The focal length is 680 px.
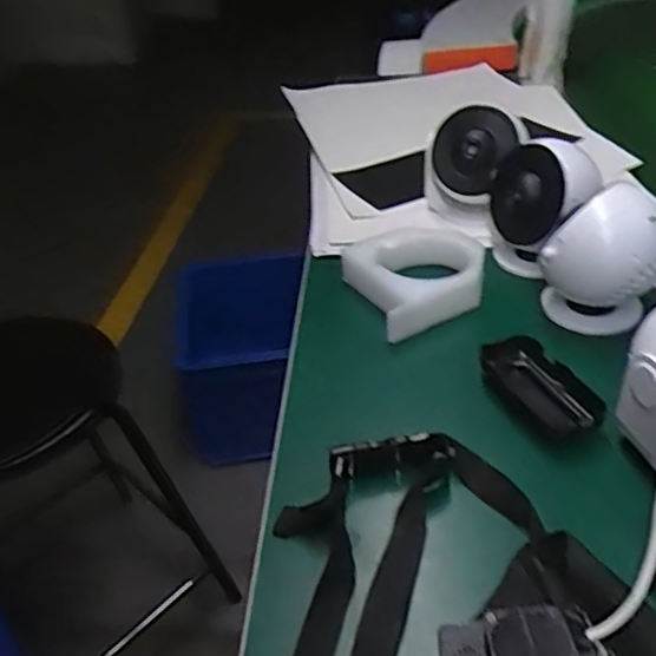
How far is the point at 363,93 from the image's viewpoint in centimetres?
126.2

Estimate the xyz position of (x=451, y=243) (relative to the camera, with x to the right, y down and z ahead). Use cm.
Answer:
(12.6, -8.6, 69.1)

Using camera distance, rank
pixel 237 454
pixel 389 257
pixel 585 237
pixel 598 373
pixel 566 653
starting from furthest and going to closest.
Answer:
pixel 237 454 → pixel 389 257 → pixel 598 373 → pixel 585 237 → pixel 566 653

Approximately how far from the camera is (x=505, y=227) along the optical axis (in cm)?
67.0

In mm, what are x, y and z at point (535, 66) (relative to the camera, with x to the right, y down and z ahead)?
(356, -449, 1161)

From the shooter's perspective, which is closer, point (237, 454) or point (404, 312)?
point (404, 312)

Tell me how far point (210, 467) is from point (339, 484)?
1.137 meters

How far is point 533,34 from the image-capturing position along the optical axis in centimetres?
114.3

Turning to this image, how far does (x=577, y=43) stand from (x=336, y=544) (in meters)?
1.845

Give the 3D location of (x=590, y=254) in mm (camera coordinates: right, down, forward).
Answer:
(218, -61, 561)

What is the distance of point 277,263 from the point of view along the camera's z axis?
1.634 meters

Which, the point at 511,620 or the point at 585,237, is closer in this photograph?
the point at 511,620

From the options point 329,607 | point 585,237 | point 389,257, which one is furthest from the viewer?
point 389,257

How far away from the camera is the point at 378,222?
2.687 ft

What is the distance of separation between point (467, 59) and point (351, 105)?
24.0 cm

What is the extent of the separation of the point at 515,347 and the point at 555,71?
781 mm

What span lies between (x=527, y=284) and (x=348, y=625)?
395mm

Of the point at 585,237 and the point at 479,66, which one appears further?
the point at 479,66

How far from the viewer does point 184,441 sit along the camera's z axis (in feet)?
5.034

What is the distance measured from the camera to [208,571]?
1152mm

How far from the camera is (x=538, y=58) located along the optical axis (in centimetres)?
115.0

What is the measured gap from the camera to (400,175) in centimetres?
91.6
